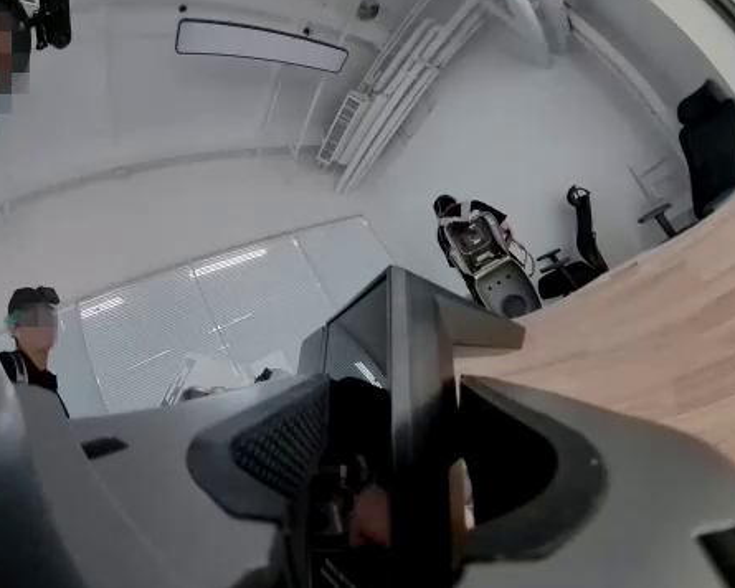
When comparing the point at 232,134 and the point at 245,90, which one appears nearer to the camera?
the point at 245,90

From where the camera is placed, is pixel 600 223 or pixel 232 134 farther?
pixel 232 134

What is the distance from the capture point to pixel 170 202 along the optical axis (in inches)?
84.62

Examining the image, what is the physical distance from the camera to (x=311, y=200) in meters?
3.027

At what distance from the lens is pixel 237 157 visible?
104.38 inches

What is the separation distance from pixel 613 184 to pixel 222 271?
3694 millimetres

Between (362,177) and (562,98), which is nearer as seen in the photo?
(562,98)

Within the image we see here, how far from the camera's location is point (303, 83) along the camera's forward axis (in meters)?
2.080

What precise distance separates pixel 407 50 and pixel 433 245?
222.0cm

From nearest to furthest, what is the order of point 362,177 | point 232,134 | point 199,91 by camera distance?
point 199,91 < point 232,134 < point 362,177

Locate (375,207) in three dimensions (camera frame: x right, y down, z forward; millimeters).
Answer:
(108, -1227, 3394)

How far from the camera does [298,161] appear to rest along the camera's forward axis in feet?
10.172

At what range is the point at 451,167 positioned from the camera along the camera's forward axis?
2.462m

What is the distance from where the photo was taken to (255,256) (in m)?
2.465

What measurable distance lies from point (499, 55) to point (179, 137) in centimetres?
341.3

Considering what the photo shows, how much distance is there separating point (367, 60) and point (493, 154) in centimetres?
178.0

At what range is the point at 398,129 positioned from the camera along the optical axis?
273.6cm

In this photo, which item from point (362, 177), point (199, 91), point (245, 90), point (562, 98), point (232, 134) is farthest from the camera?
point (362, 177)

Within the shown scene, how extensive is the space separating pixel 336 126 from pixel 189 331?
2.452m

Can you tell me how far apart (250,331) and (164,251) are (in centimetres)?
112.6

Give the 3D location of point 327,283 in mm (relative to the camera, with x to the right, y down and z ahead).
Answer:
(-438, -114, 2753)

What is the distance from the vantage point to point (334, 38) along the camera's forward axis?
5.258ft

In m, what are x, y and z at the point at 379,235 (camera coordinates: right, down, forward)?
(0.155, -0.808, 3.378)
